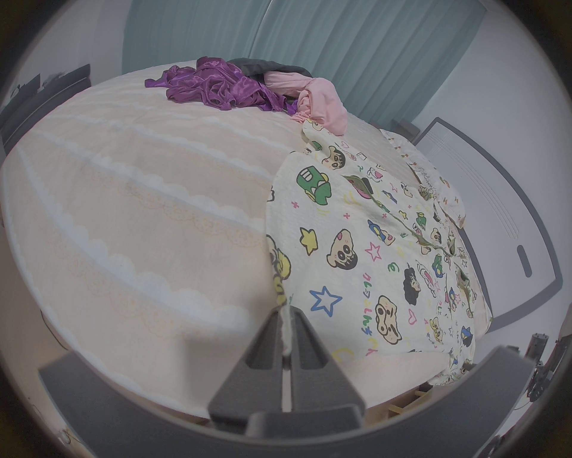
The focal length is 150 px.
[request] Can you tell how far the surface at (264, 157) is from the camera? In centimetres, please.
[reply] 19.6
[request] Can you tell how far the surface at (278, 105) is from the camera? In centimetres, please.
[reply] 32.2
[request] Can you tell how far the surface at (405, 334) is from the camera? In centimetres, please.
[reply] 11.2
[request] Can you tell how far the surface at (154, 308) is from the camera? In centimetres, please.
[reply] 7.1
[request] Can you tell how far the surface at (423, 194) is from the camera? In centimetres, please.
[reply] 38.9
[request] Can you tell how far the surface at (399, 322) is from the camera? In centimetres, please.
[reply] 11.8
